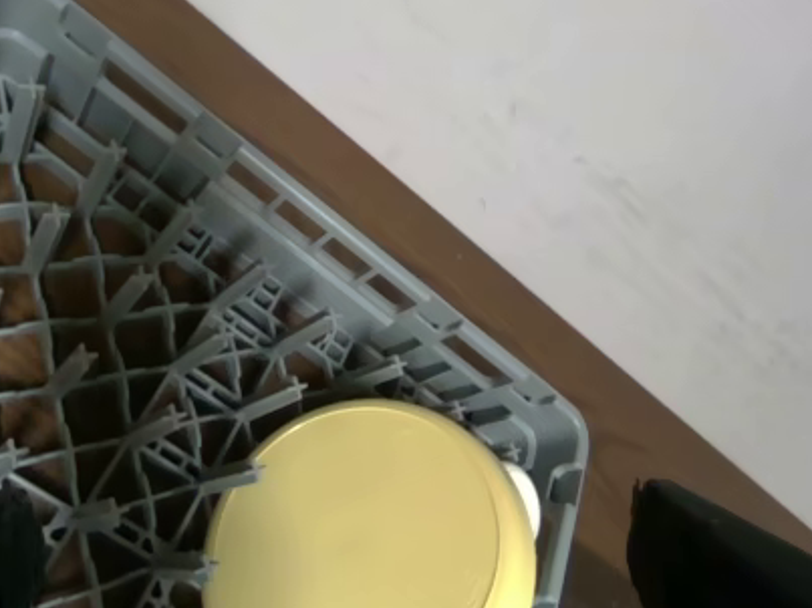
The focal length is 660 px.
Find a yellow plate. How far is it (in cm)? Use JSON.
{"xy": [373, 554], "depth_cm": 33.3}
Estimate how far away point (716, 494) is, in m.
0.70
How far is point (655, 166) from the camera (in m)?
0.50
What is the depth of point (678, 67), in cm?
44.1
